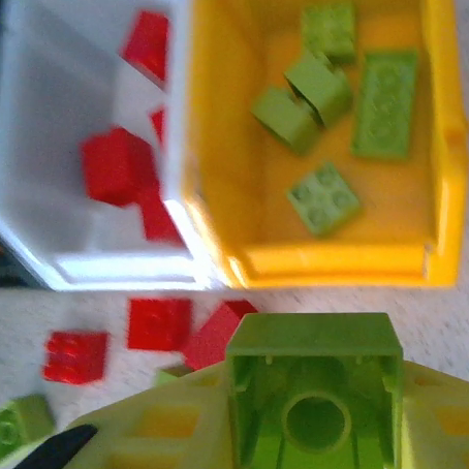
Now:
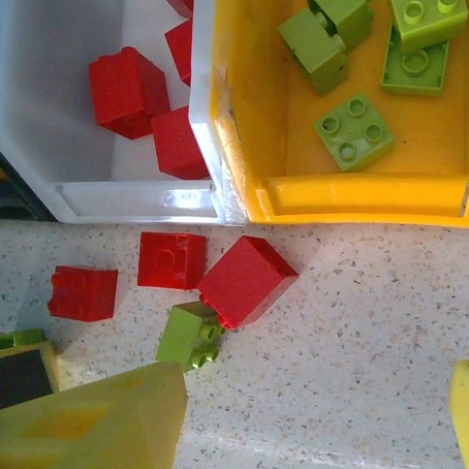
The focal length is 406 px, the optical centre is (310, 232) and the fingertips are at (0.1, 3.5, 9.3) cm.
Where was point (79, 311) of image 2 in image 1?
[72, 374]
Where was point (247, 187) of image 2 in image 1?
[221, 256]
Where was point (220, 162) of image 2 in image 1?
[195, 235]
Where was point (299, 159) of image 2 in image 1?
[275, 222]
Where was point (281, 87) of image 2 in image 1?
[255, 159]
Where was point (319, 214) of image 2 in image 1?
[292, 278]
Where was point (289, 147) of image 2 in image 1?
[266, 210]
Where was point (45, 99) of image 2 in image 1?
[40, 178]
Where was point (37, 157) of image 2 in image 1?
[31, 233]
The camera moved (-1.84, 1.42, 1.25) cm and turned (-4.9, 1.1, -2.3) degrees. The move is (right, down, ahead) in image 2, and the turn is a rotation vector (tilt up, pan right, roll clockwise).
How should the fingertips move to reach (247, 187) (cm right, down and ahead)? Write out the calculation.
Same point in image 1: (221, 256)
Lens distortion: small
Without the rotation = (221, 256) rotated by (4.9, -1.1, 2.3) degrees = (213, 218)
Disparity in x = 213 - 247 = -34 px
Pixels from centre = 213 - 310 = -97 px
Depth = (focal length * move right - pixels from centre * move ahead) / disparity = (406 * (-1.84) - (-97) * 1.25) / (-34) = (-747.04 - (-121.25)) / (-34) = -625.79 / (-34) = 18.4 cm
Right of the camera = (x - centre x) * depth / focal length = (247 - 310) * 18.4 / 406 = -2.9 cm
Down from the camera = (y - centre y) * depth / focal length = (187 - 232) * 18.4 / 406 = -2.0 cm
From the fingertips = (right, down, depth) - fingertips = (-2.9, -2.0, 18.4) - (0.1, 3.5, 9.3) = (-3.0, -5.5, 9.1) cm
Would the fingertips close on that exact spot? no
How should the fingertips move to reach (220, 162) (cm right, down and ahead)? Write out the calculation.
Same point in image 1: (195, 235)
Lens distortion: small
Without the rotation = (195, 235) rotated by (4.9, -1.1, 2.3) degrees = (187, 195)
Disparity in x = 187 - 220 = -33 px
Pixels from centre = 187 - 310 = -123 px
Depth = (focal length * move right - pixels from centre * move ahead) / disparity = (406 * (-1.84) - (-123) * 1.25) / (-33) = (-747.04 - (-153.75)) / (-33) = -593.29 / (-33) = 18.0 cm
Right of the camera = (x - centre x) * depth / focal length = (220 - 310) * 18.0 / 406 = -4.0 cm
Down from the camera = (y - centre y) * depth / focal length = (162 - 232) * 18.0 / 406 = -3.1 cm
From the fingertips = (right, down, depth) - fingertips = (-4.0, -3.1, 18.0) - (0.1, 3.5, 9.3) = (-4.1, -6.6, 8.7) cm
Would the fingertips close on that exact spot? no
